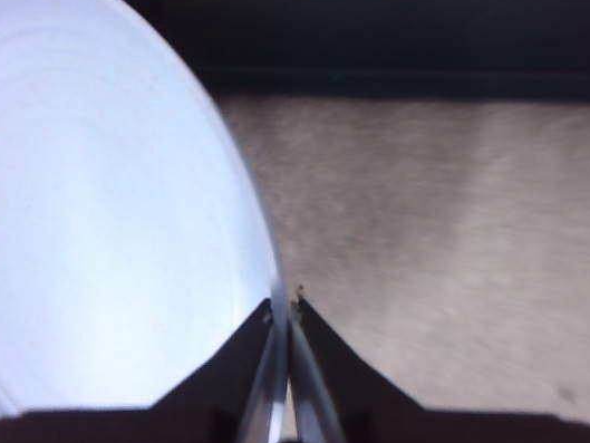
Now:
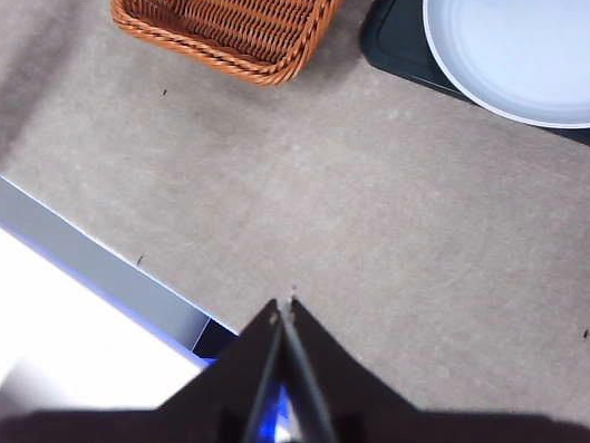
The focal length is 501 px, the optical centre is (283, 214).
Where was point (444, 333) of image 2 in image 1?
hidden
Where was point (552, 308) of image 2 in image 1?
[504, 366]
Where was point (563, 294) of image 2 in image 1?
[512, 340]
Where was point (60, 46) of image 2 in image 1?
out of view
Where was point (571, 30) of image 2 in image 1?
out of view
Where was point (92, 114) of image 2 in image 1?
out of view
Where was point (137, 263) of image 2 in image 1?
out of view
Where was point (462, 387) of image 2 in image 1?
out of view
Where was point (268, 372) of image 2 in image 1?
on the gripper
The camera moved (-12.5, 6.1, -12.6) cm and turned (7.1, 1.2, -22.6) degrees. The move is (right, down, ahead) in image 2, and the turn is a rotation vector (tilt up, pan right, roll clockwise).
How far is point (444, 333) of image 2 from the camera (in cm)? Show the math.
Same point in image 1: hidden, so can't triangulate
Depth by eye ≈ 35.6 cm
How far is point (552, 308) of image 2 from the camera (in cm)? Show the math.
Same point in image 1: (504, 366)
Lens distortion: small
With the camera's turn undone = (504, 366) rotated by (-7.1, -1.2, 22.6) degrees = (413, 510)
Parallax in y = 510 - 308 = 202 px
Pixels from centre = 510 - 214 = 296 px
Depth = (focal length × move down - pixels from centre × move ahead) / parallax = (501 × 6.1 - 296 × (-12.6)) / 202 = (3056.1 - (-3729.6)) / 202 = 6785.7 / 202 = 33.6 cm
